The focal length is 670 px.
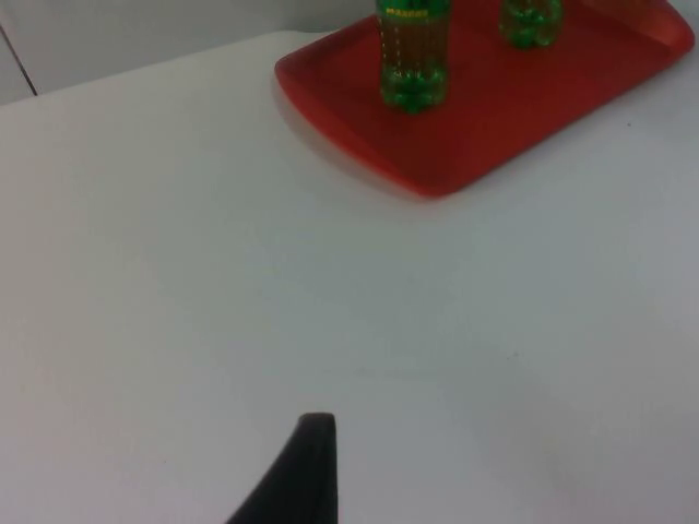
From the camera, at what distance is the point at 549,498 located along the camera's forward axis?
0.392 meters

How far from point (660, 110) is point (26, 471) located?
0.586 metres

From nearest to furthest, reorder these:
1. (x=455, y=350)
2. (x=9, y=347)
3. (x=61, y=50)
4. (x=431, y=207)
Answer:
(x=455, y=350)
(x=9, y=347)
(x=431, y=207)
(x=61, y=50)

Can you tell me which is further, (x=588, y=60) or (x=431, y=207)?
(x=588, y=60)

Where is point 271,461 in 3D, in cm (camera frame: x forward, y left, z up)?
(42.0, 5.1, -11.7)

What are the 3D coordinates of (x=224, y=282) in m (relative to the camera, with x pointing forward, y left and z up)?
(0.518, 0.100, -0.006)

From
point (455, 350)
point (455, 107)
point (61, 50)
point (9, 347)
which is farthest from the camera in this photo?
point (61, 50)

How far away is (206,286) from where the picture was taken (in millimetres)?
517

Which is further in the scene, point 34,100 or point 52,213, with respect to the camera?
point 34,100

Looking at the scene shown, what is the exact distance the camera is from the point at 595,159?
0.577 meters

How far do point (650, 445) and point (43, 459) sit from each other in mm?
379

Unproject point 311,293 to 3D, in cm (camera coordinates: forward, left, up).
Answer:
(50.5, 3.2, -1.5)

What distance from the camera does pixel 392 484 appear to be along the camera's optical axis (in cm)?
40.4

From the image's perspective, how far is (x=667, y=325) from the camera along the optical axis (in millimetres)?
463

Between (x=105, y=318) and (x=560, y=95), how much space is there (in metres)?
0.449

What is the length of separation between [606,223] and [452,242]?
0.399 feet

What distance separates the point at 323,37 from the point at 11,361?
0.441 m

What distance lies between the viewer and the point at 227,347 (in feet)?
1.567

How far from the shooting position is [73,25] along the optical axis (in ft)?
2.182

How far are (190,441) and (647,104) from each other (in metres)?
0.495

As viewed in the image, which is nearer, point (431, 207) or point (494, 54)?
point (431, 207)

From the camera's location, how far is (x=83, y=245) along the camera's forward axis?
21.87 inches

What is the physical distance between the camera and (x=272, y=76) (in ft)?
2.280
